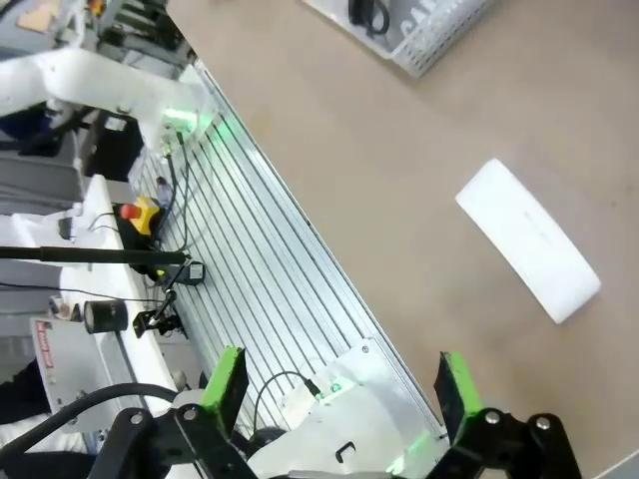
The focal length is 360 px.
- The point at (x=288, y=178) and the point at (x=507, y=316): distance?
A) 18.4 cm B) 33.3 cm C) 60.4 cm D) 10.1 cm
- B
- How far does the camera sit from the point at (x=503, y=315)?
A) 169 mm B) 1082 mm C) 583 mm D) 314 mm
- D
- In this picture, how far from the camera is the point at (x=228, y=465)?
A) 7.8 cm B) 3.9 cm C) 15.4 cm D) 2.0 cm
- A
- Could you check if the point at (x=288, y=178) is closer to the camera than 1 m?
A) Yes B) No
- A
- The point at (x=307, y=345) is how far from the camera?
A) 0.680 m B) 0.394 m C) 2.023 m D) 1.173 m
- A
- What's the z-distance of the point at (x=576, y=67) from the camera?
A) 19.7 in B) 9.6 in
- B
